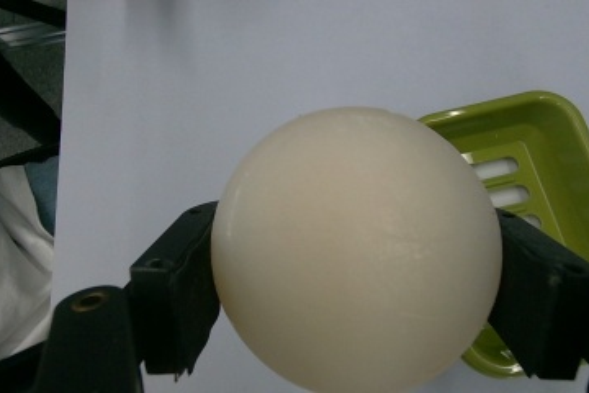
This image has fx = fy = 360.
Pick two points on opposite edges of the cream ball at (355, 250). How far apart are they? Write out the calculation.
Physical size ≈ 6.3 cm
Edges: (211, 250), (499, 250)
Apparent size = 499 - 211 = 288 px
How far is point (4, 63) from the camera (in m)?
0.406
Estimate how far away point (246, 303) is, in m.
0.075
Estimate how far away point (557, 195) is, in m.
0.191
